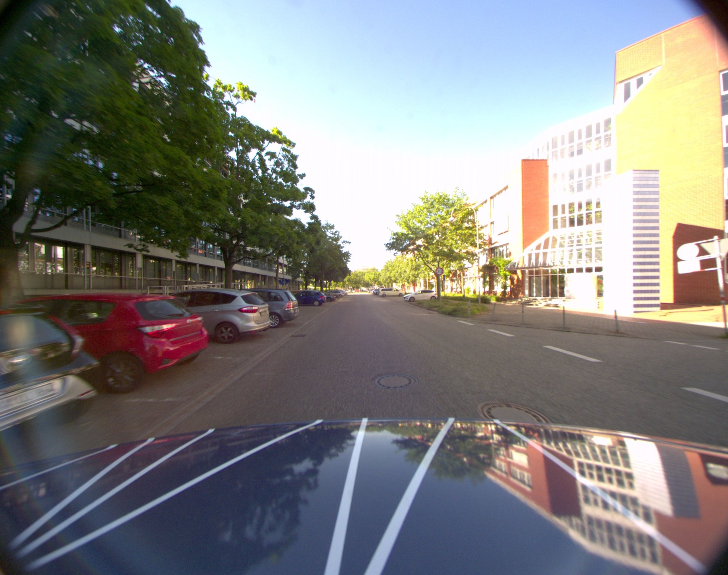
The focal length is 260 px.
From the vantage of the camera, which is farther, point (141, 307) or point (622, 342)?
point (622, 342)

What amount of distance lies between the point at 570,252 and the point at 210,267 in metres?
42.2

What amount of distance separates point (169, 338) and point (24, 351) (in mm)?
1598

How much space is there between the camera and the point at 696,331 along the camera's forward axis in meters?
10.3

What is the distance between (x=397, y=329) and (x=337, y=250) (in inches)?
1149

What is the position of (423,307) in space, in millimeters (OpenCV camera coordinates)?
(4986, 1449, 21866)

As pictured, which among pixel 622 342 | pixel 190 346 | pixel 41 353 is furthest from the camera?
pixel 622 342

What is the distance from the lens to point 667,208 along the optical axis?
17.7 m

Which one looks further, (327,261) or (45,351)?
(327,261)

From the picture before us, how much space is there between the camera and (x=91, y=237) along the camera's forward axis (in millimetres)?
16724

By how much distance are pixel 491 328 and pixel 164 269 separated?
28706mm

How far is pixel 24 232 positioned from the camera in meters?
6.83

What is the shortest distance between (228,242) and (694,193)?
30874 millimetres

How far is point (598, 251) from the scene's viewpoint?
78.3 ft

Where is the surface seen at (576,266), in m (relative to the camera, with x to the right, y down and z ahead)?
(18.76, -2.17, 22.77)

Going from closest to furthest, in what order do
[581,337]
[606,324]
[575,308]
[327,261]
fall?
[581,337] < [606,324] < [575,308] < [327,261]

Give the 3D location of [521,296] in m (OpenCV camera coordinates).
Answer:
(16.69, 0.61, 27.28)

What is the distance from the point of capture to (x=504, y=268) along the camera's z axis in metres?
28.9

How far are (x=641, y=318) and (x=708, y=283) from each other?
25.1 ft

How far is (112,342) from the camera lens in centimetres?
380

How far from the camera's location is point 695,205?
16858 millimetres

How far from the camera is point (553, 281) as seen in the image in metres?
25.6

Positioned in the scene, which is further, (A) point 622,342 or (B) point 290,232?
(B) point 290,232
